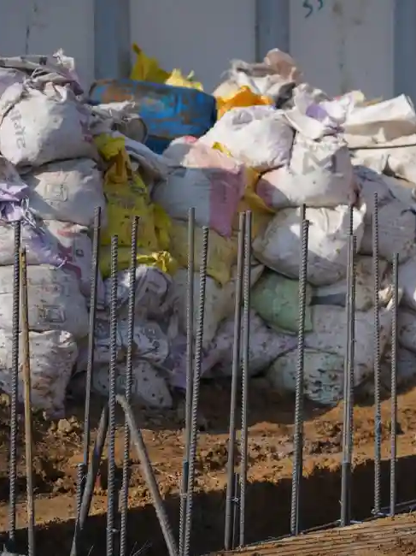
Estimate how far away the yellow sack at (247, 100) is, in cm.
1291.4
